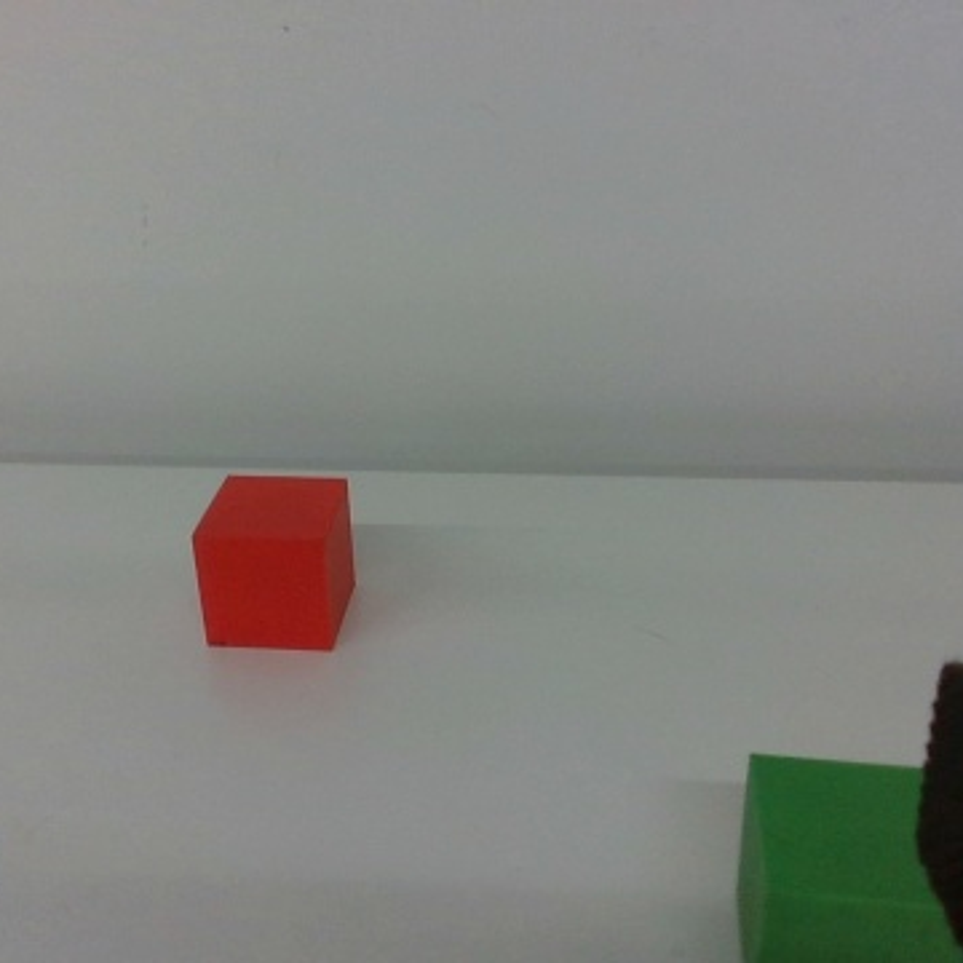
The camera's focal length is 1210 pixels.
Prompt: Where do I need to move, side to side and up and down, to be pointing at the green cube at (841, 854)? Answer in a sentence.
Response: That's 95 millimeters right and 106 millimeters down.

Prompt: How far forward must the end effector still travel before its fingertips draw level with the green cube at (841, 854)? Tell me briefly.
Response: About 137 millimeters along the axis.

Prompt: How far must I translate sideways so my jaws align with the red cube at (271, 563)? Tell me briefly.
Response: From here, 56 millimeters left.

